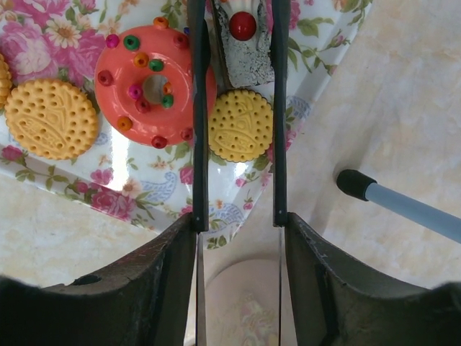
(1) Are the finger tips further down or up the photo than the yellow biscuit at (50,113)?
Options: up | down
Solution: down
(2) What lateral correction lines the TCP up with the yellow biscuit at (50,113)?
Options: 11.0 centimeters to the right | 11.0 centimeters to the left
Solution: 11.0 centimeters to the left
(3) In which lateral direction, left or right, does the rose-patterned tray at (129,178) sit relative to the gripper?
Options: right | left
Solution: left
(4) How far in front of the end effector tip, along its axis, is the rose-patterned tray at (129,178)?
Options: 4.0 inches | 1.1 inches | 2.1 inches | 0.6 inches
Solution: 2.1 inches
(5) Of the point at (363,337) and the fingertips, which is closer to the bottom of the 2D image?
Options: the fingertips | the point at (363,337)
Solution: the point at (363,337)
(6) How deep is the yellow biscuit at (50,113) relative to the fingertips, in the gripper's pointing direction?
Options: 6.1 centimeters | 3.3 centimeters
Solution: 6.1 centimeters
